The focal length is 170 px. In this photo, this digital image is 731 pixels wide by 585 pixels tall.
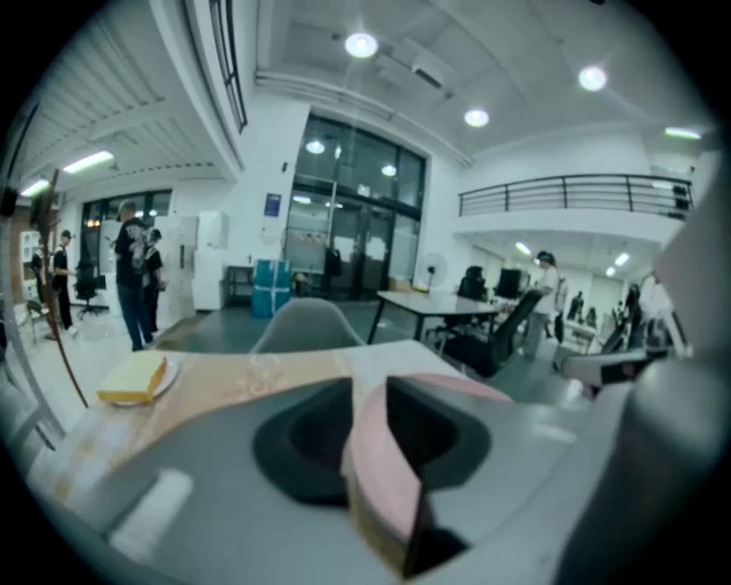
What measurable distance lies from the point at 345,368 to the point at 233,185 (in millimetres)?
3811

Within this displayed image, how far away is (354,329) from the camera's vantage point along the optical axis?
2.470 metres

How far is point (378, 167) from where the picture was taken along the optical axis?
382.4cm

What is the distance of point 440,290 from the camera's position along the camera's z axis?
486.8 cm

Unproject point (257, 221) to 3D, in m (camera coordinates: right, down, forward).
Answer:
(-2.015, -1.344, 2.712)

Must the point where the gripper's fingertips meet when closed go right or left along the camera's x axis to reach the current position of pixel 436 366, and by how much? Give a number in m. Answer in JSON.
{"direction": "right", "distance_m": 0.151}

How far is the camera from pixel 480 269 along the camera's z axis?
2.021 m

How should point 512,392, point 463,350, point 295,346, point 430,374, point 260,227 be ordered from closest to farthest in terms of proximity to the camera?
1. point 430,374
2. point 295,346
3. point 463,350
4. point 512,392
5. point 260,227

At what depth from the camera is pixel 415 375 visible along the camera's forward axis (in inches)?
11.12

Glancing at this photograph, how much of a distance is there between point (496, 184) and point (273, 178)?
5.470 m

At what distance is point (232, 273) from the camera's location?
2627 millimetres

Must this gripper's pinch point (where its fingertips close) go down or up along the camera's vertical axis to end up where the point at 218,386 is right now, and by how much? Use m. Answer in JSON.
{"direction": "down", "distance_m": 0.100}

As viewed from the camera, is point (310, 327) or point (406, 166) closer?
point (310, 327)

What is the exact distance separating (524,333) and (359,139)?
5.990 metres

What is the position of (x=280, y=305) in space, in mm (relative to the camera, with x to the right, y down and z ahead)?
(-1335, 179, 2477)

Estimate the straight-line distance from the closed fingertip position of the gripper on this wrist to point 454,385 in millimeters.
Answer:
227

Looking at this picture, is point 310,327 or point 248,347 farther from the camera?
point 248,347

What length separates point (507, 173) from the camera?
3.256m

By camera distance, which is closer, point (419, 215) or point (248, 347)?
point (248, 347)

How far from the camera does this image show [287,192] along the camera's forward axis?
9.325 feet

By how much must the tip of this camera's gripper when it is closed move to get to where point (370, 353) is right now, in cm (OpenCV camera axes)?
(0.0, 8.8, 28.3)

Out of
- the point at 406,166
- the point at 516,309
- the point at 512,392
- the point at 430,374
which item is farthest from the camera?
the point at 406,166

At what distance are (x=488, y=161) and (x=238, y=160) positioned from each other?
20.443 ft

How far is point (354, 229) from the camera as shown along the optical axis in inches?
150.99

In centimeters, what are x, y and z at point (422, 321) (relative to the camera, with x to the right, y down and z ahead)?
(35.0, 17.7, 106.2)

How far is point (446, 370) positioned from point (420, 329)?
75.0cm

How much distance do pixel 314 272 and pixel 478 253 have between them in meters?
5.581
